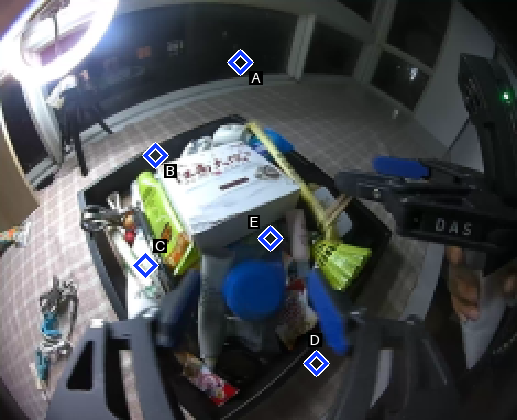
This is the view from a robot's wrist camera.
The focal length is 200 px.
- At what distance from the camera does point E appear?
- about 19.4 centimeters
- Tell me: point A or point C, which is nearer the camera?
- point C
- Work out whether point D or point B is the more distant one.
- point B
